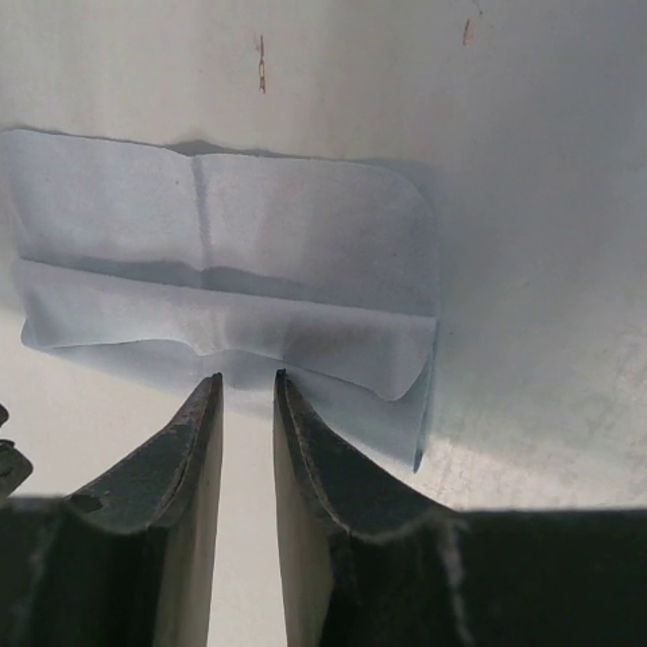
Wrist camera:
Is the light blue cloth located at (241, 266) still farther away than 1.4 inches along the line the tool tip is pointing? nope
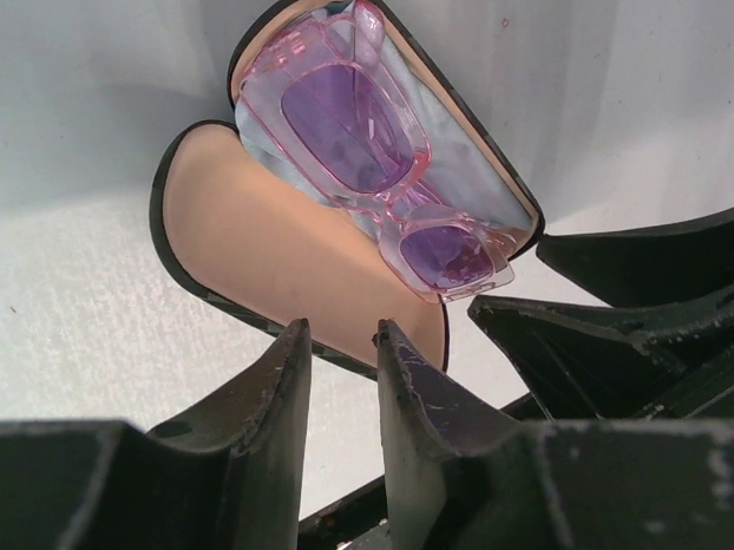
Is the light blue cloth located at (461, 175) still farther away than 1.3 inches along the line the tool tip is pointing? yep
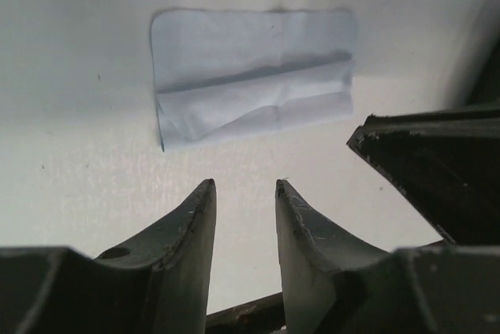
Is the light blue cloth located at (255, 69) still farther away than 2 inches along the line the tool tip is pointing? yep
